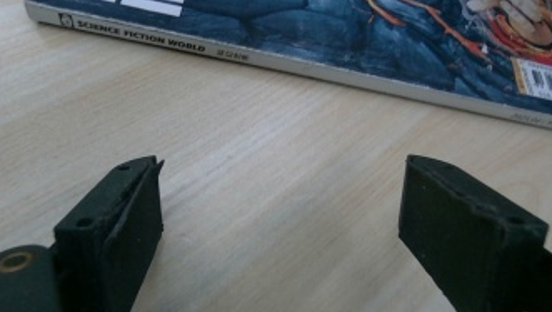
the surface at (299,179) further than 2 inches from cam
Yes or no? yes
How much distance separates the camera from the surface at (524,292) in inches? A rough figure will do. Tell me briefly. Somewhere near 3 inches.
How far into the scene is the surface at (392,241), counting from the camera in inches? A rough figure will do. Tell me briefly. Depth: 5 inches.
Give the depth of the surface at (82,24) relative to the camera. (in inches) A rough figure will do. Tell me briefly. Looks like 5 inches.
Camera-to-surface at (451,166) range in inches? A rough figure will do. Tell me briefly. Maybe 4 inches.
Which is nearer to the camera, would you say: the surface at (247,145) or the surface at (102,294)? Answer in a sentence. The surface at (102,294) is nearer the lens.
